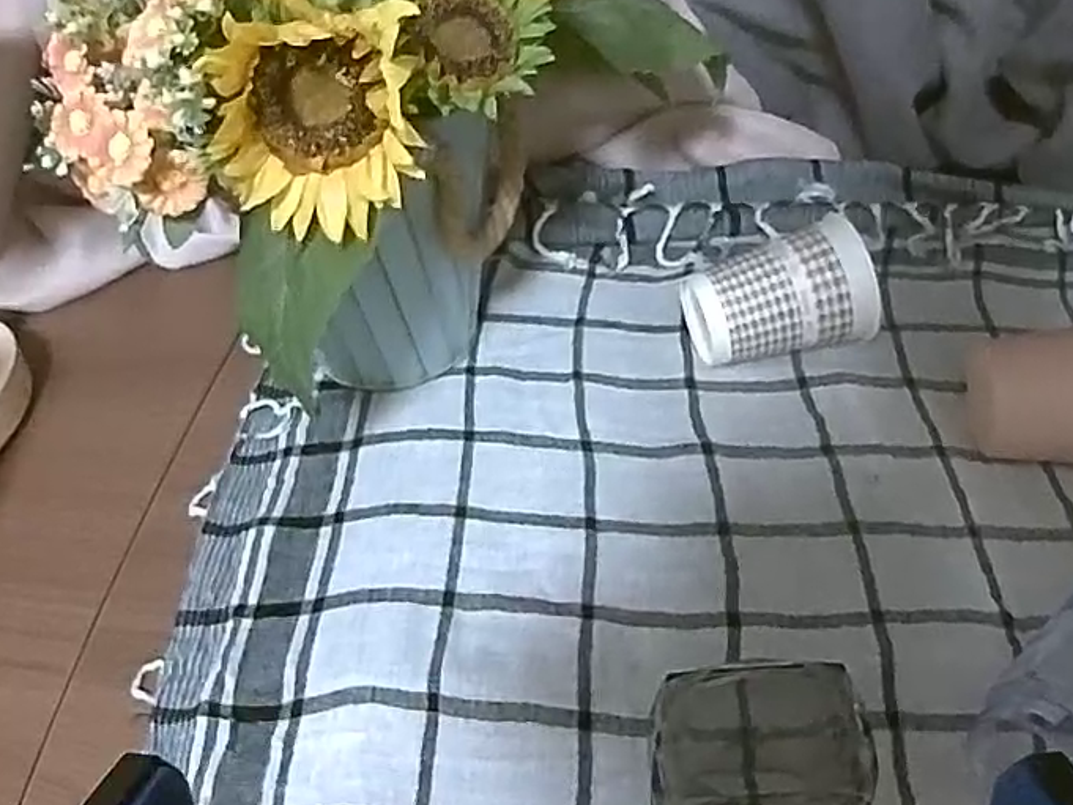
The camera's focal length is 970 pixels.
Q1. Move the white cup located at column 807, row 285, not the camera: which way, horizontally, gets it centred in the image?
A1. Left.

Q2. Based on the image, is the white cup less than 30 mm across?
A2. Nope.

